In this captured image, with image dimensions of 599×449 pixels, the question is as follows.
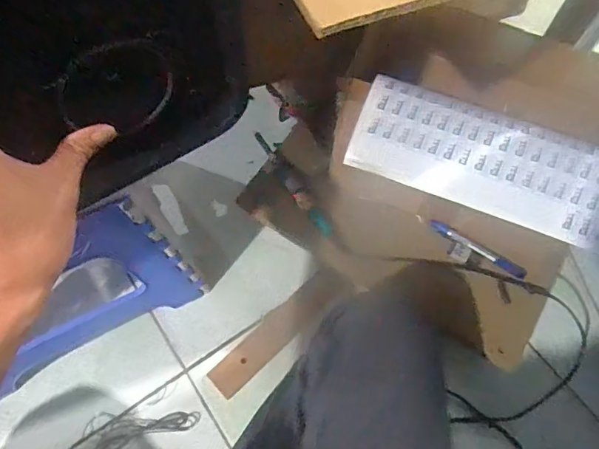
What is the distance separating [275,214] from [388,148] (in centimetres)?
20.6

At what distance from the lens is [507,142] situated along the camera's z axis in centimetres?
42.8

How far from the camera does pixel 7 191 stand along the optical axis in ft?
0.862

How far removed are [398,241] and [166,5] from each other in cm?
39.1

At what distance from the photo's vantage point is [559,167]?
420 mm

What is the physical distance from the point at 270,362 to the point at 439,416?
0.247 metres

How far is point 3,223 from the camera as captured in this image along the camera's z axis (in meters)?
0.264

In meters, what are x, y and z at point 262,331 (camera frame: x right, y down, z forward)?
(-0.049, 0.143, 0.615)

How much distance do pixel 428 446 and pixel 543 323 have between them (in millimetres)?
328

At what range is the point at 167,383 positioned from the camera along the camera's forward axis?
590 millimetres

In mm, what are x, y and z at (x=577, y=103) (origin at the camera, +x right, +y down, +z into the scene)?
(319, -139, 527)

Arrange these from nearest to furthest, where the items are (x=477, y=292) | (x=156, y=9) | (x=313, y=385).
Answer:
(x=156, y=9) → (x=313, y=385) → (x=477, y=292)

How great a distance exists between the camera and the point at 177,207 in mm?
677

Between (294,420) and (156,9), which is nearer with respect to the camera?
(156,9)

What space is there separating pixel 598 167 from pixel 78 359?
64.3 cm

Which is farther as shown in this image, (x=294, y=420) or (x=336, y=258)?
(x=336, y=258)

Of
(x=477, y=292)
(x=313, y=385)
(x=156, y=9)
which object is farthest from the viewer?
(x=477, y=292)

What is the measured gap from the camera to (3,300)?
26.1 centimetres

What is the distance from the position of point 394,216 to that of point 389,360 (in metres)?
0.222

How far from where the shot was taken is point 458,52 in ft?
1.802

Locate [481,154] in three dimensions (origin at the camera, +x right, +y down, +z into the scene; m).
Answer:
(0.170, -0.065, 0.428)

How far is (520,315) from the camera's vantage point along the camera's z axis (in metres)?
0.555

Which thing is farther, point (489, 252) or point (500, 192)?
point (489, 252)
